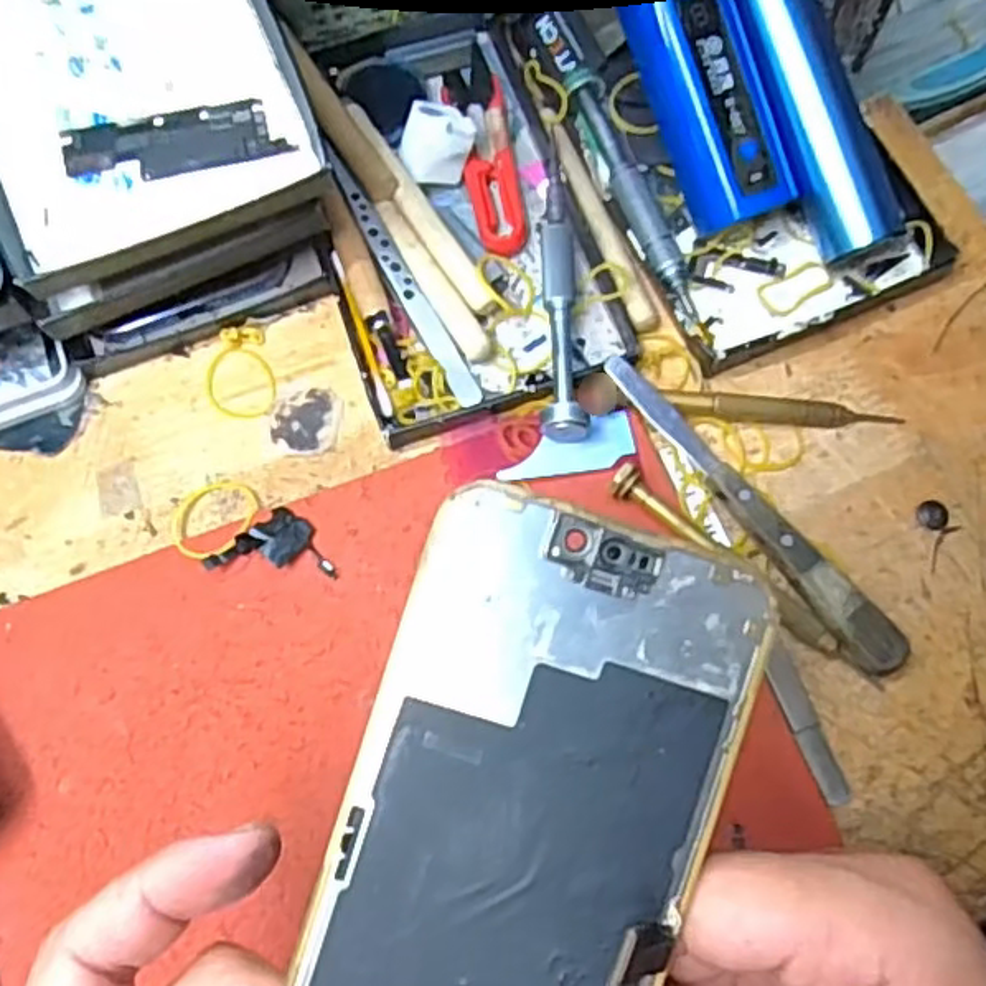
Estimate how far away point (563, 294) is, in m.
0.34
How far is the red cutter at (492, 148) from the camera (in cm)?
37.0
